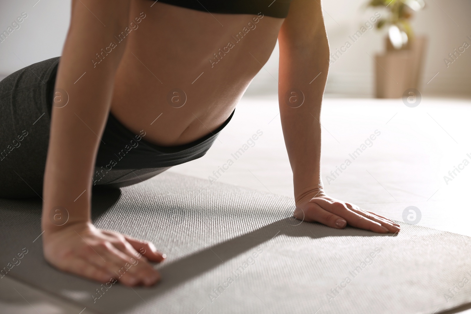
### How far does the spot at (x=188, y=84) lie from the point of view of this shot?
681 millimeters

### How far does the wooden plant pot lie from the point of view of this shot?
3210 millimeters

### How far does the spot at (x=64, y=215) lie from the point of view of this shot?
578 millimeters

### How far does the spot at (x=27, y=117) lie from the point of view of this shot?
700 millimeters

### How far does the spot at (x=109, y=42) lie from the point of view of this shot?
587 millimeters

